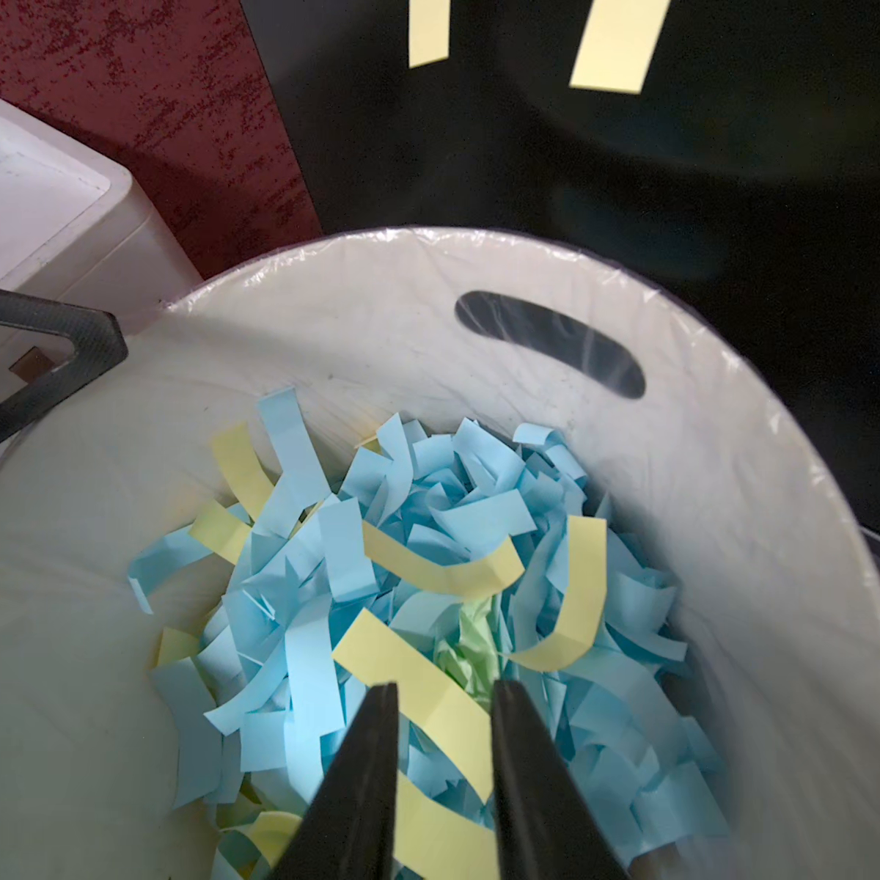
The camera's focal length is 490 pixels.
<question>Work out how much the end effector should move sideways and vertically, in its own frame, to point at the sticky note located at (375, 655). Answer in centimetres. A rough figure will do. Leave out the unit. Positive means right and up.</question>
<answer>(-2, -6)</answer>
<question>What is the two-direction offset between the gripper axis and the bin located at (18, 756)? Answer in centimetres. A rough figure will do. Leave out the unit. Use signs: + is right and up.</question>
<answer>(-14, -7)</answer>
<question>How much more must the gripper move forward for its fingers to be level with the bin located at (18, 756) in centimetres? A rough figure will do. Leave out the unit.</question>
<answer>4</answer>
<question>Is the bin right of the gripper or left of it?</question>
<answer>left</answer>
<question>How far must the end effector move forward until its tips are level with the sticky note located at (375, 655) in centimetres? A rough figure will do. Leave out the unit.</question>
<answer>6</answer>
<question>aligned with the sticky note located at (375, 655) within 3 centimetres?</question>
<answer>No.</answer>
